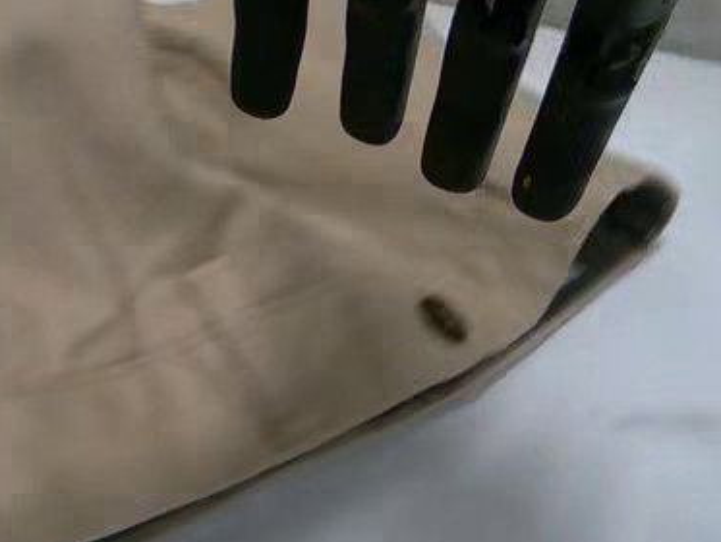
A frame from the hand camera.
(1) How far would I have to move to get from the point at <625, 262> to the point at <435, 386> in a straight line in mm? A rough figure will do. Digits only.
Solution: 129
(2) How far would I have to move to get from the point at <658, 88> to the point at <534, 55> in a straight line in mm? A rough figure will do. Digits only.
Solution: 93
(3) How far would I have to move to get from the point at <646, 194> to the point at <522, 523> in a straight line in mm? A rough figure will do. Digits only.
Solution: 222
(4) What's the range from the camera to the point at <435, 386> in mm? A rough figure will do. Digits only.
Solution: 253
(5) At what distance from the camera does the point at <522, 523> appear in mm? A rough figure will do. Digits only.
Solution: 207
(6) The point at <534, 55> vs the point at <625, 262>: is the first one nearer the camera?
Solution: nope
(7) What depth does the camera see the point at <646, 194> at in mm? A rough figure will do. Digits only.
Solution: 382
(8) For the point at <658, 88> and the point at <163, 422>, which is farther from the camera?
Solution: point at <658, 88>
